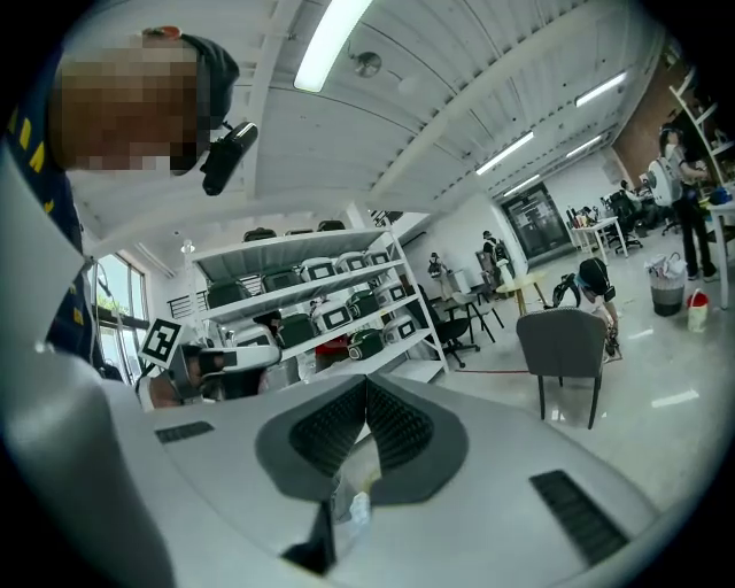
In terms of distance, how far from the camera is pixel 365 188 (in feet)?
9.20

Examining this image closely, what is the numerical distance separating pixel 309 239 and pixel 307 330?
81.3cm

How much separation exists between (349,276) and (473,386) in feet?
5.35

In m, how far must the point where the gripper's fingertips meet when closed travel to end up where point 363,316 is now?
1.59

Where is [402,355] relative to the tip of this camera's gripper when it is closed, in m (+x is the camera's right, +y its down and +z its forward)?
(0.494, 0.898, 2.290)

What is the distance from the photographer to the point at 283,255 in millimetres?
1592

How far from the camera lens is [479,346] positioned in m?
2.14

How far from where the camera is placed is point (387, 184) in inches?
101.93

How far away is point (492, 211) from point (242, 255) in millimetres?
5458

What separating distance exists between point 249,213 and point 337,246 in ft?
4.23

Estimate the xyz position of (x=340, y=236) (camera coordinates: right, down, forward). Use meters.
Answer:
(-0.285, -0.543, 1.690)

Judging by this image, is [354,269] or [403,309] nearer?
[354,269]

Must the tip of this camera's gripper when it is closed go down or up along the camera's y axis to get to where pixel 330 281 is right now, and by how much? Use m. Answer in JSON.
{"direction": "up", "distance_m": 0.121}

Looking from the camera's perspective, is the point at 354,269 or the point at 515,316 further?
the point at 515,316

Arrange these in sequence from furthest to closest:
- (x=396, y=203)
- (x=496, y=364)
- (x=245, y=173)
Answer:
(x=396, y=203), (x=496, y=364), (x=245, y=173)

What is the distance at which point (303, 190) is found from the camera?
2228 mm

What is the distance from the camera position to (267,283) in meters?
1.29

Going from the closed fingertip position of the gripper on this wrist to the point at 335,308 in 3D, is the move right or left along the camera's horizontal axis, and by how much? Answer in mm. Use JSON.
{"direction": "left", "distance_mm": 292}

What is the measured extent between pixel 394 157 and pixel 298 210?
1657mm

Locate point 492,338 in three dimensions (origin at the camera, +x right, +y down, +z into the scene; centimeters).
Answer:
(167.9, 66.0, 202.9)

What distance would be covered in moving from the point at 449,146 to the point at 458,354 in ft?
10.78

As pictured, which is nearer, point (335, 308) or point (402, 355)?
point (335, 308)

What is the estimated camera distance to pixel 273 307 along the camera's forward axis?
1.53 metres

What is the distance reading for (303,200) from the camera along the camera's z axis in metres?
2.19

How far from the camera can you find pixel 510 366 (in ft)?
4.60

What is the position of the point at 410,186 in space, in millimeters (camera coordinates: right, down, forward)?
(848, -2103, 3176)

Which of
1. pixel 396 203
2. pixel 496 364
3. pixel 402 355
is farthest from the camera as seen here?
pixel 396 203
